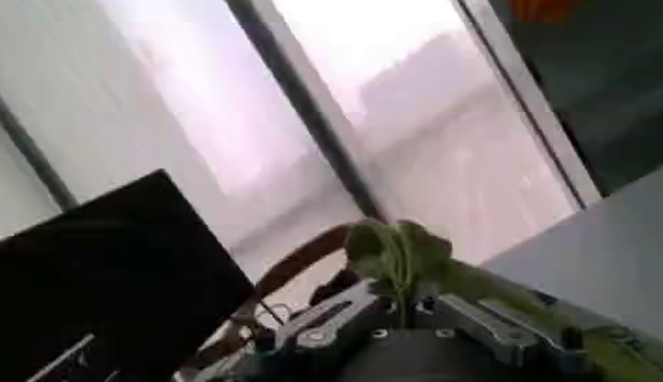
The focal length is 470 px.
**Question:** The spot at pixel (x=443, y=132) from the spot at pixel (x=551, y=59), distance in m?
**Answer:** 0.48

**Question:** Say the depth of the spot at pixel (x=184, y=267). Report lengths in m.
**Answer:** 0.90

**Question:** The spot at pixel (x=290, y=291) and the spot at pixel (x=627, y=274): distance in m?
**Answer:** 1.66

